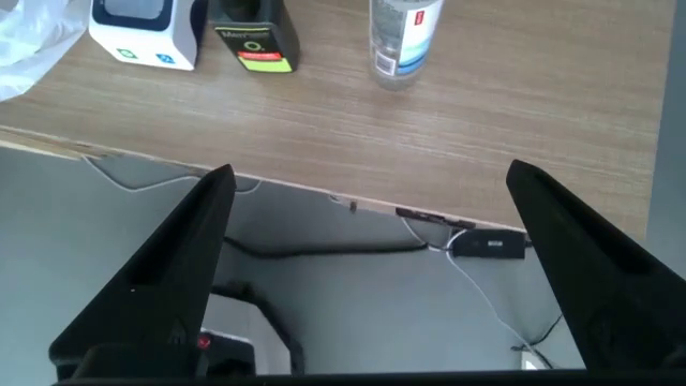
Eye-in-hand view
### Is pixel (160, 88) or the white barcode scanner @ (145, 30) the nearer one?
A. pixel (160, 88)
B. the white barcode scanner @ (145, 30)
B. the white barcode scanner @ (145, 30)

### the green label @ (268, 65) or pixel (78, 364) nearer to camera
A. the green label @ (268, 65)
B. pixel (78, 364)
B. pixel (78, 364)

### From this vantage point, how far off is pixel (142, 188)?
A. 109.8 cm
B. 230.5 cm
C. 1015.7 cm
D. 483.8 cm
A. 109.8 cm

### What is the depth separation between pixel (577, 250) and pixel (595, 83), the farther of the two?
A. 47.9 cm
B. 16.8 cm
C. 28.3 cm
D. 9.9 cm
C. 28.3 cm

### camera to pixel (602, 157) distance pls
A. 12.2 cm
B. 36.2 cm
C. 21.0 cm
B. 36.2 cm

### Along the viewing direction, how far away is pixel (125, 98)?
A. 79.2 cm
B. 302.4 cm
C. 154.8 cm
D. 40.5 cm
D. 40.5 cm

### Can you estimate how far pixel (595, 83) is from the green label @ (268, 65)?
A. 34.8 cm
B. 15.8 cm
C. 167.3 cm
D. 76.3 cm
A. 34.8 cm

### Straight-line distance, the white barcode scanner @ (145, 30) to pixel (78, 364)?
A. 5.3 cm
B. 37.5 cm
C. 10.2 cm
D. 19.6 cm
B. 37.5 cm

